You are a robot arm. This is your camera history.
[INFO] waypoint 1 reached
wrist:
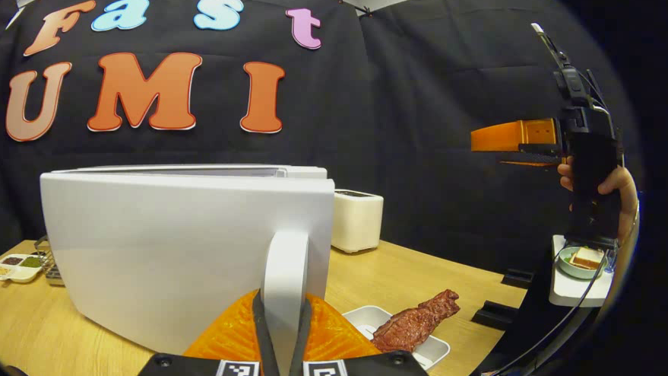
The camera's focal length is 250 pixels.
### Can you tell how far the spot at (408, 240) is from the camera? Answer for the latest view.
approximately 100.1 centimetres

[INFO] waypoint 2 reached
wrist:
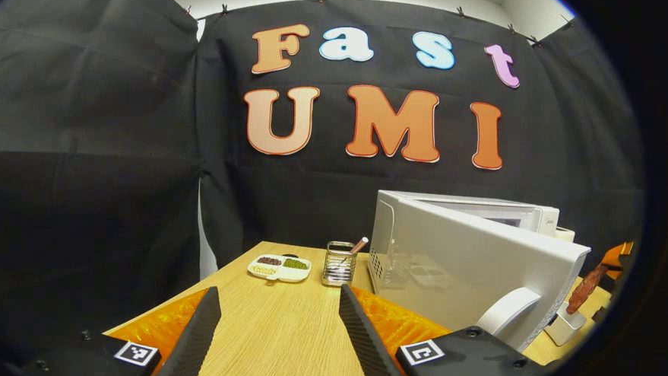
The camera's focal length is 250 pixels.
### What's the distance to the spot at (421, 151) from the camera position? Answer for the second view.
approximately 89.1 centimetres

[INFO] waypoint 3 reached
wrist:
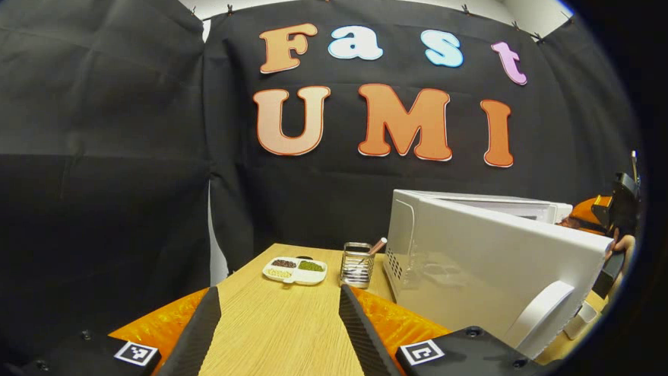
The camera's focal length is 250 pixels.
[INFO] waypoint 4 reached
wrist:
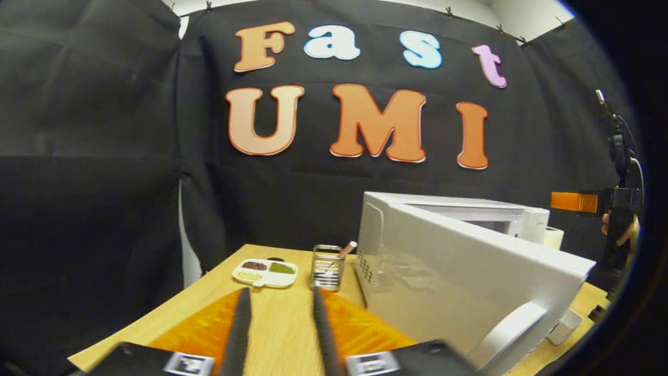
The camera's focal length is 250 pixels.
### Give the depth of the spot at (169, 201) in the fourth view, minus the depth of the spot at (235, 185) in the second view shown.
-21.1 centimetres

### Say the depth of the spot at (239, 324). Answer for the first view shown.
approximately 9.1 centimetres

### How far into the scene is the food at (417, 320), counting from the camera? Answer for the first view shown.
approximately 24.1 centimetres

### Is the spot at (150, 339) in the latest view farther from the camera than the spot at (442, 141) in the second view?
no

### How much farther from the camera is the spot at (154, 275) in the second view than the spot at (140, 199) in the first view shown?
50.9 centimetres

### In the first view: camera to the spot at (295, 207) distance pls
approximately 13.8 centimetres

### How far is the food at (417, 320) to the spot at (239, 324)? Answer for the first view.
approximately 23.6 centimetres

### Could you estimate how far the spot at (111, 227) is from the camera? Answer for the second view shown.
approximately 45.9 centimetres

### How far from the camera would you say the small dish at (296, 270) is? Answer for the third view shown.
approximately 57.4 centimetres

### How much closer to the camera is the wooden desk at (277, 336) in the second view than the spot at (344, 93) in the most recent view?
55.5 centimetres

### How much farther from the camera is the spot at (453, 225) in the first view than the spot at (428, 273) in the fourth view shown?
74.0 centimetres

